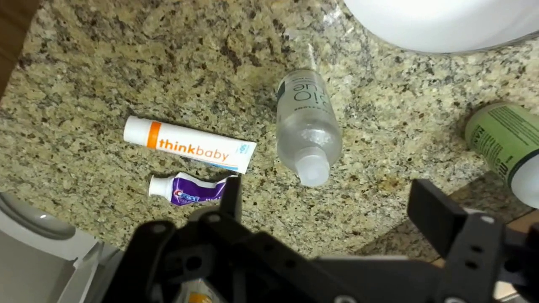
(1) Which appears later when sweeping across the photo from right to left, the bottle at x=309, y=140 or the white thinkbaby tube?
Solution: the white thinkbaby tube
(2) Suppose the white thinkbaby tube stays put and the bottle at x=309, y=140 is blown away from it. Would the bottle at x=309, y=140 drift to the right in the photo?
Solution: yes
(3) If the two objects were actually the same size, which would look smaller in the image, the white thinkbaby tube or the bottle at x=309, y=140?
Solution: the white thinkbaby tube
